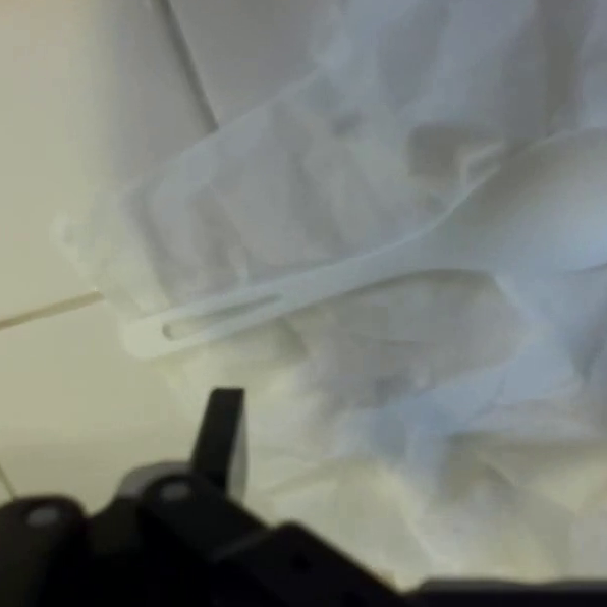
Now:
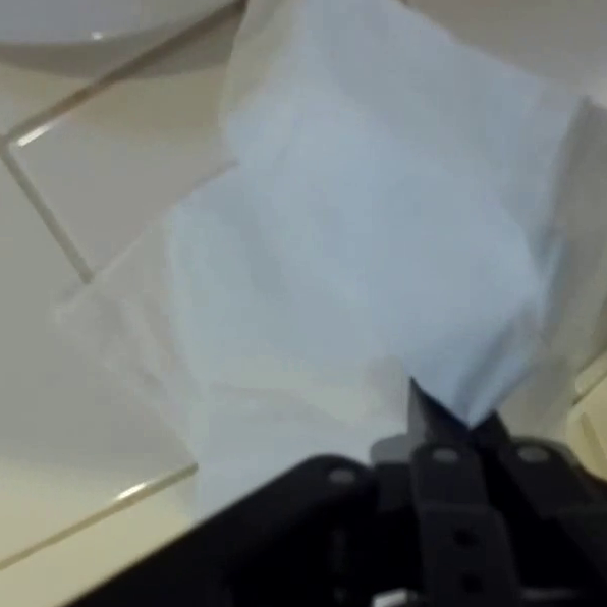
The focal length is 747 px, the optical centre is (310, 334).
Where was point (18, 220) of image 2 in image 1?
out of view
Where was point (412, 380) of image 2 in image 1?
moved
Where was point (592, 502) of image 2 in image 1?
on the gripper
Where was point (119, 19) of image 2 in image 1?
out of view
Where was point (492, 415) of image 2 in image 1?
on the gripper
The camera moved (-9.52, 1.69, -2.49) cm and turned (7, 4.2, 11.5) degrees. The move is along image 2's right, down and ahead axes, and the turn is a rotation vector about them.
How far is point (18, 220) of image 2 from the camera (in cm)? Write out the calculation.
Match in image 1: out of view, so can't triangulate
Estimated depth ≈ 20.4 cm
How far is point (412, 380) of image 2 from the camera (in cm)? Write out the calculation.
Match in image 1: it moved, so can't triangulate
Estimated depth ≈ 15.9 cm
